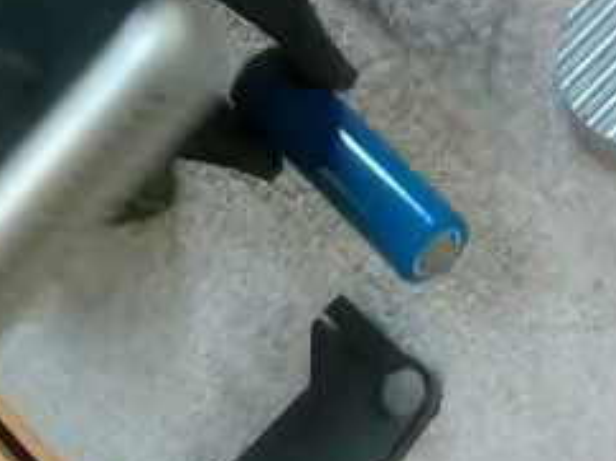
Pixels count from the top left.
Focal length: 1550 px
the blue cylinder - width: 16 millimetres
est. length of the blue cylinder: 62 millimetres
